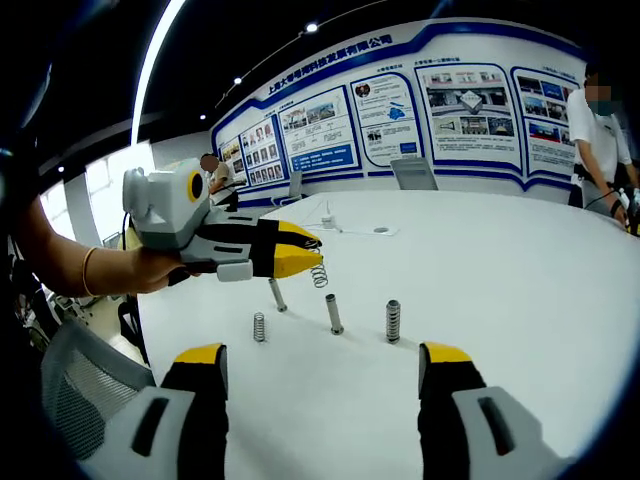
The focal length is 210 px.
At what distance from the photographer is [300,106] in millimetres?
2340

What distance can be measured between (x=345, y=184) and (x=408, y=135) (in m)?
1.005

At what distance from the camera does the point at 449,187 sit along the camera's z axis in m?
1.774

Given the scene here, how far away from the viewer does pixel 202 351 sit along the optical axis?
0.291 ft

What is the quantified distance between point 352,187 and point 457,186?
1.245m

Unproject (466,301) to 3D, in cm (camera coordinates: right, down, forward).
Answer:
(20.5, 7.7, 24.4)

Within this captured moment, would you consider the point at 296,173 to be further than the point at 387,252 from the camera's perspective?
Yes

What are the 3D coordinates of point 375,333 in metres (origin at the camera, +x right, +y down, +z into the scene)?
(0.065, 0.107, 0.242)

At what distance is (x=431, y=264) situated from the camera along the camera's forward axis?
1.165 ft

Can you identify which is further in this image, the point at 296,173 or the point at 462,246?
the point at 296,173

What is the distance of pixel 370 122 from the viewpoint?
6.413 feet

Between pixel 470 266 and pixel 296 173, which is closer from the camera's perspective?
pixel 470 266

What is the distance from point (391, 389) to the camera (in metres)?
0.165

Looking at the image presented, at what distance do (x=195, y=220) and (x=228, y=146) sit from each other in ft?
14.478

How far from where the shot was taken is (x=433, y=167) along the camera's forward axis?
5.867ft

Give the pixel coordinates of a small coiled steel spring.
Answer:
[318,275]

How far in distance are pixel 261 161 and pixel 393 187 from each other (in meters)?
2.268

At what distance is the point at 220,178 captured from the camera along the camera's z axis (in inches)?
86.69
